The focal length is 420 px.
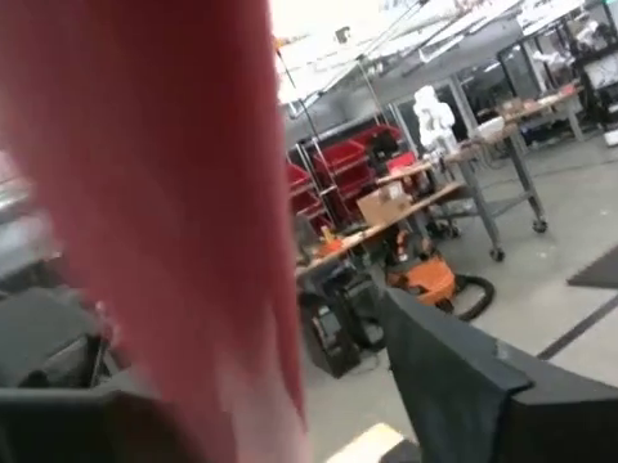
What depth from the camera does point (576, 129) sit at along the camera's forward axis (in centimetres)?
576.5

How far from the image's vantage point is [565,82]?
17.473ft

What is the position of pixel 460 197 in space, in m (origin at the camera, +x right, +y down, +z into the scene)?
(1.280, -0.291, 3.647)

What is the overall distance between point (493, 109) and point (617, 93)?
1.344 meters

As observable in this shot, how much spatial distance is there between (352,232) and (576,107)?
390.9 centimetres

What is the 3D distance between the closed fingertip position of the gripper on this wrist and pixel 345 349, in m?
3.004

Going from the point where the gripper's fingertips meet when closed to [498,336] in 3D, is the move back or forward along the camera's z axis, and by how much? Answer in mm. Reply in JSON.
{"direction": "forward", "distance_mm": 2463}

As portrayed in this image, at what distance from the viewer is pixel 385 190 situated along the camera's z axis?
336.8cm

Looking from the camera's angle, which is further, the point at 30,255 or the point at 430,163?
the point at 30,255

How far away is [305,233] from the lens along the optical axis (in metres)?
3.704

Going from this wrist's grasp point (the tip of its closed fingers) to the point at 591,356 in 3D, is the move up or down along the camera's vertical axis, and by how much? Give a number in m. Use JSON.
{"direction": "down", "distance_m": 0.580}

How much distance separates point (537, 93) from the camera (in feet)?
17.612

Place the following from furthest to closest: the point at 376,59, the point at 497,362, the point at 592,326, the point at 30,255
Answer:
the point at 376,59, the point at 30,255, the point at 592,326, the point at 497,362

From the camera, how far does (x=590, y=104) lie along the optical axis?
525.8 centimetres

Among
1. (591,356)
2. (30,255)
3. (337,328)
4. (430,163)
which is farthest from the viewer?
(30,255)

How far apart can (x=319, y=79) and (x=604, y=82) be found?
3.336 m

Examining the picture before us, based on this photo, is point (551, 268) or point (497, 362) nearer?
point (497, 362)

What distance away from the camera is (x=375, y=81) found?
17.114 ft

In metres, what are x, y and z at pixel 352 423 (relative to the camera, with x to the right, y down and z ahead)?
(0.238, 1.083, 2.346)

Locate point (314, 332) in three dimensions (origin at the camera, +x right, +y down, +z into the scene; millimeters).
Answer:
(35, 728, 3001)

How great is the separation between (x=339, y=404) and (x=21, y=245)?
3910mm

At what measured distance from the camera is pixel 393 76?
5.262 meters

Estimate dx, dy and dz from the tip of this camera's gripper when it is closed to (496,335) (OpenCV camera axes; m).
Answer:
(1.129, 0.611, 2.492)

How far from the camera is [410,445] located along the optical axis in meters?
0.715

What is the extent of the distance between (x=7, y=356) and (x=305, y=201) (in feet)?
15.838

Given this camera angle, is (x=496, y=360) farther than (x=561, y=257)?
No

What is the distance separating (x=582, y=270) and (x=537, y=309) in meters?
0.496
